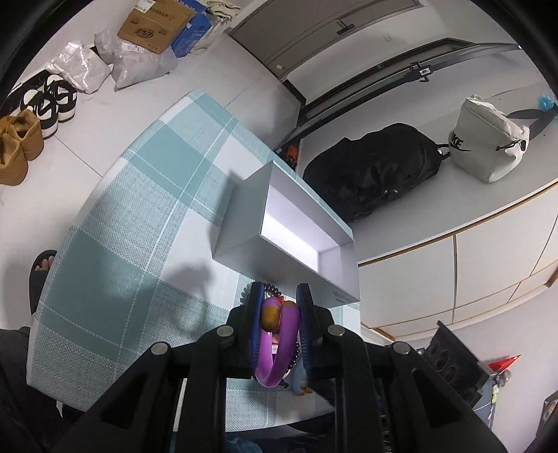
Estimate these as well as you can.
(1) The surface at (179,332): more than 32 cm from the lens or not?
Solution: No
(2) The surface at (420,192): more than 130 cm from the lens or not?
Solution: No
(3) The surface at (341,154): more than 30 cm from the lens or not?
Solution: Yes
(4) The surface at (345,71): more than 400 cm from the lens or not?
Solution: No
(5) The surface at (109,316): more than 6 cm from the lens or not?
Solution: Yes
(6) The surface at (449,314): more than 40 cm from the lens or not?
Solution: Yes
